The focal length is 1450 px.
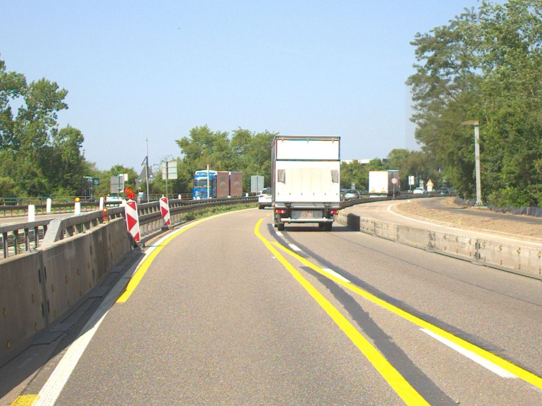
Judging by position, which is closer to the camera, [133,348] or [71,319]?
[133,348]

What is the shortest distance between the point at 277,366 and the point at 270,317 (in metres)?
4.80

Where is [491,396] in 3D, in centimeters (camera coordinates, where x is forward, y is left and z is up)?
(1083, -164, -143)

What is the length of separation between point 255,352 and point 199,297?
6908 millimetres

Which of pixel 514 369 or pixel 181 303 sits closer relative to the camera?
pixel 514 369

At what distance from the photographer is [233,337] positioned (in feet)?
49.3

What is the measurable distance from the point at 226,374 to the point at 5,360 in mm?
1846

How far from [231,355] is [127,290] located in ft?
28.6

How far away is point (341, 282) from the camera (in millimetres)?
24278

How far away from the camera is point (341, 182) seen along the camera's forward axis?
50.4 metres

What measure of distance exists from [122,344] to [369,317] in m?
4.07

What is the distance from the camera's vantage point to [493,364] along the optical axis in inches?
504

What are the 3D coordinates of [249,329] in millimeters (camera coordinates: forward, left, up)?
(15919, 232, -1382)

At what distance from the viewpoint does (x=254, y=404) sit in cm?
1036

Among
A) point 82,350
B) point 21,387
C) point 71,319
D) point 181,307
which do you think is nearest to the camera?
point 21,387

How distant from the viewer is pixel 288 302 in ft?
64.7

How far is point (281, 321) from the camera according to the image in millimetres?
16724

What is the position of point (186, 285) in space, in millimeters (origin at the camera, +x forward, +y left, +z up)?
(23287, 1346, -1315)

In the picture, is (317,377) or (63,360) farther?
(63,360)

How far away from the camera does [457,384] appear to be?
11.4 m

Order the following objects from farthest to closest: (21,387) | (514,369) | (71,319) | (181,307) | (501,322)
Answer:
1. (181,307)
2. (501,322)
3. (71,319)
4. (514,369)
5. (21,387)

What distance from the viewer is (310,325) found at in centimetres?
1648

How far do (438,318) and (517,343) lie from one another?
2998mm
